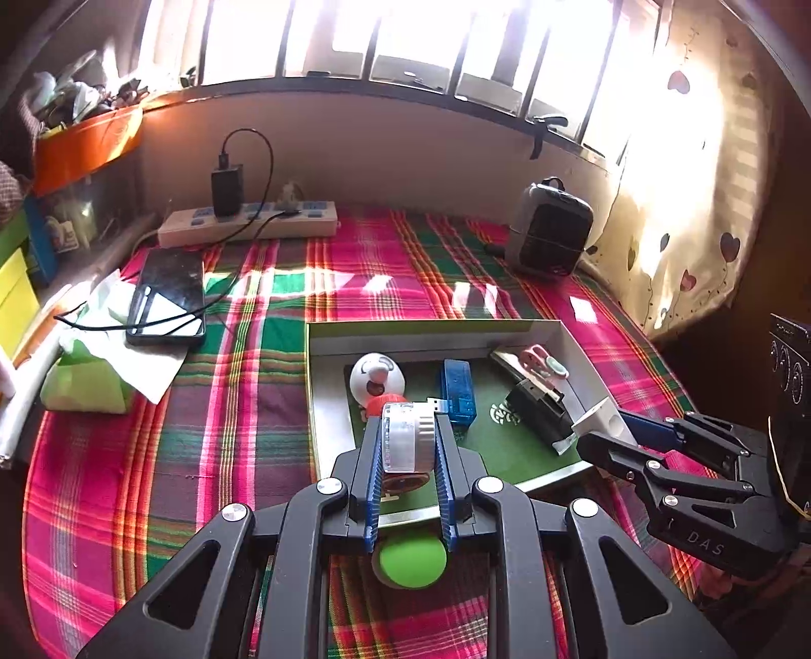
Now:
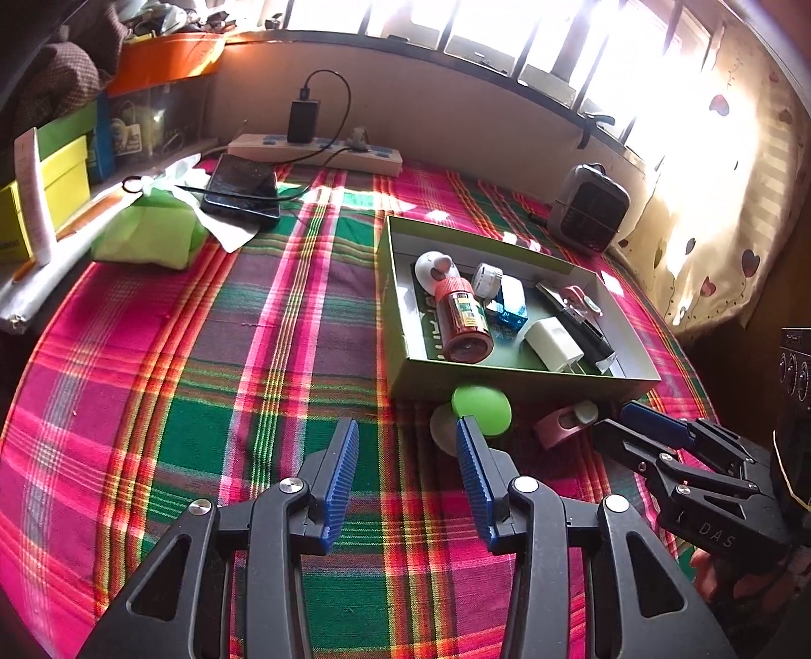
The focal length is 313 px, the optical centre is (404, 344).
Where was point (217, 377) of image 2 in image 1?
[176, 535]
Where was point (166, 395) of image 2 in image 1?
[140, 552]
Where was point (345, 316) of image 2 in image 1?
[278, 453]
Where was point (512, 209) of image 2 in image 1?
[466, 243]
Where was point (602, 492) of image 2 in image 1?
hidden
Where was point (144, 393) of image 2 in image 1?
[122, 550]
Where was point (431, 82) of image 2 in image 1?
[360, 116]
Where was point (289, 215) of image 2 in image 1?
[216, 322]
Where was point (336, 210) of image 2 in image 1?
[265, 306]
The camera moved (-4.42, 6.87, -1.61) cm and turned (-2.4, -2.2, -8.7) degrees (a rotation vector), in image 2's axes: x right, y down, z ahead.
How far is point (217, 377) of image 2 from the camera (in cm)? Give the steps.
Same point in image 1: (176, 535)
Lens distortion: too large to triangulate
Depth ~ 14.8 cm
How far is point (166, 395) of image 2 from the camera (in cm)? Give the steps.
Same point in image 1: (140, 552)
Lens distortion: too large to triangulate
Depth ~ 13.1 cm
